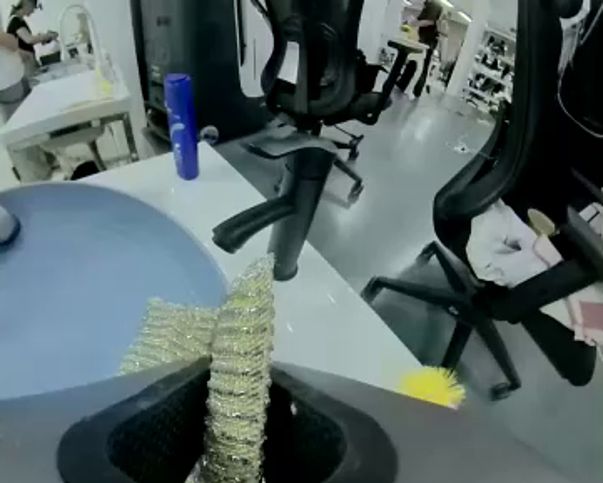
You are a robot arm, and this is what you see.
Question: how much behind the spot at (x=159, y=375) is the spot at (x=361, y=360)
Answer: roughly 7.7 inches

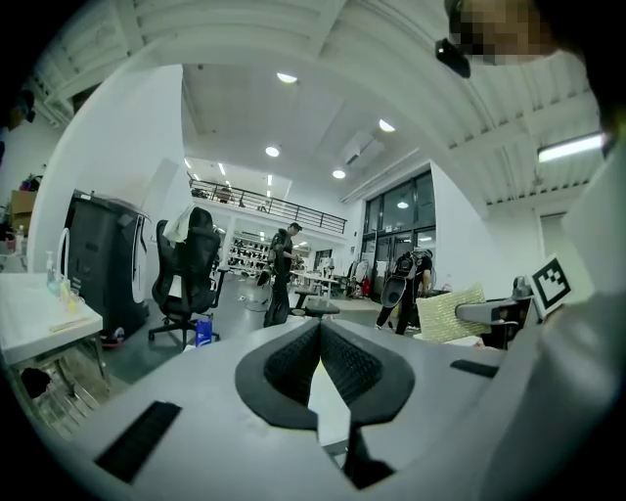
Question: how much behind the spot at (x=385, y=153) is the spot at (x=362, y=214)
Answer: roughly 83.8 inches

